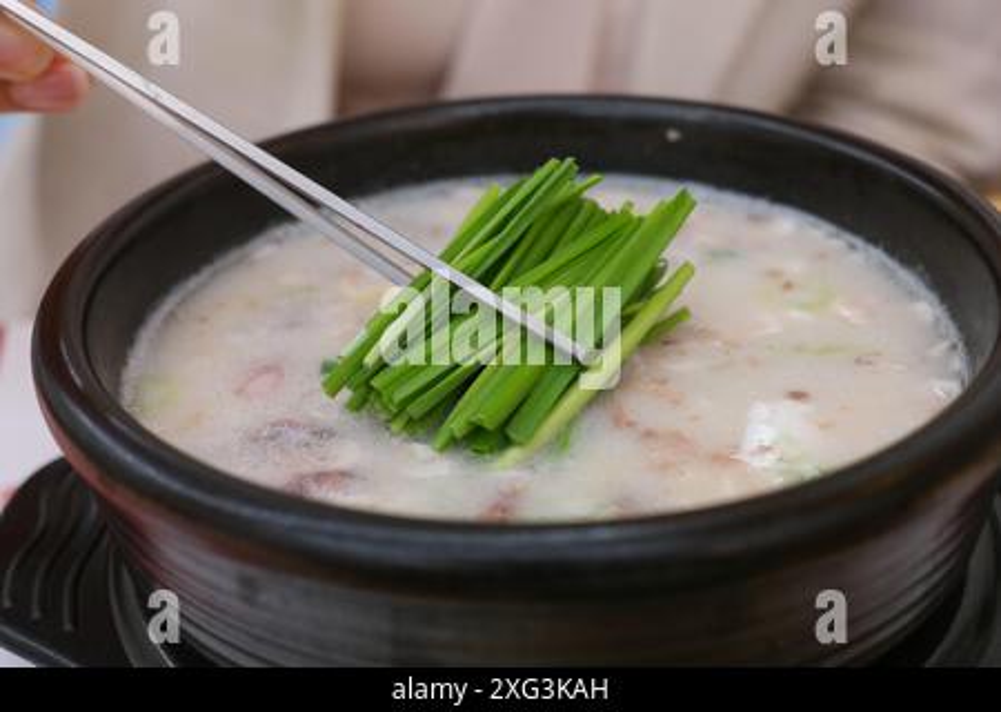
From where the picture was taken, the green chive bundle at column 519, row 259 is about 34.7 centimetres away.
Comparing how far the spot at column 492, row 348 and the spot at column 719, row 263 are from the camera, the farther is the spot at column 719, row 263.
Between the green chive bundle at column 519, row 259 and the spot at column 795, row 261, the distance is 6.4 centimetres.
The spot at column 479, row 127 is at a depth of 40.9 centimetres.
